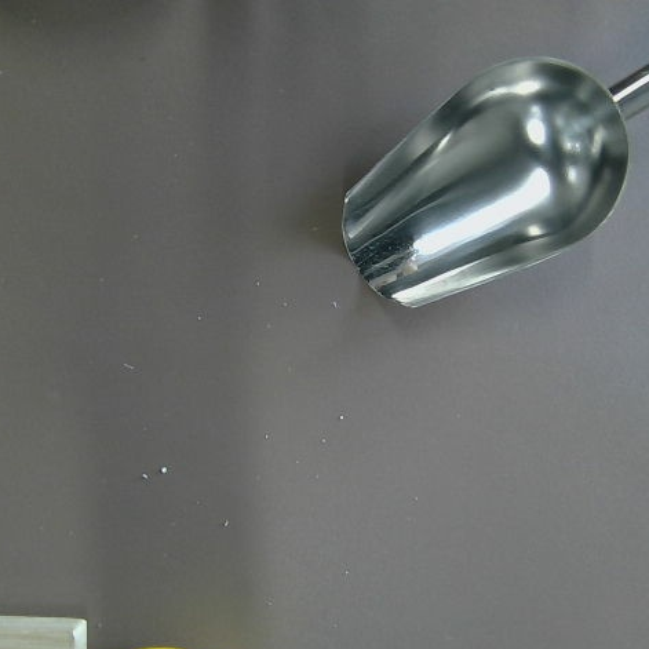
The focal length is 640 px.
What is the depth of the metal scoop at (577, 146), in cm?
31.4
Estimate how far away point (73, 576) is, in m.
0.352
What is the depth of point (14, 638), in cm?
34.6
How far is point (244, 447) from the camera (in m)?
0.352
